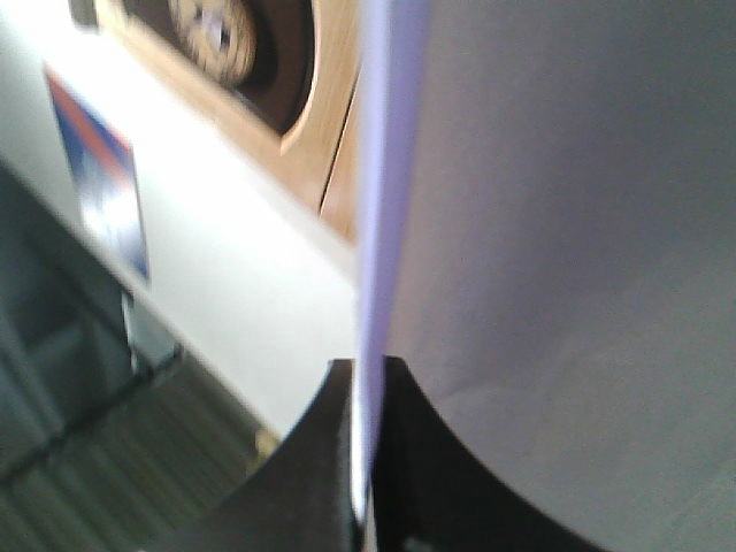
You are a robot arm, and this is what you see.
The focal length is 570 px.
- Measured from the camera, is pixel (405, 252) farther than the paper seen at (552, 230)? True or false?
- True.
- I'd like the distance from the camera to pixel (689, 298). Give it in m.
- Depth: 0.288 m.
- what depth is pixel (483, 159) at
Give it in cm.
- That's 25.5 cm.
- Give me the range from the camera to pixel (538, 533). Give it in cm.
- Roughly 6.3 cm from the viewpoint.
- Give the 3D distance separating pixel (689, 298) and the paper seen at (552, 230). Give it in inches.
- Roughly 3.1 in in a straight line.
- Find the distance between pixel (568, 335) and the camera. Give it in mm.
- Approximately 324 mm.
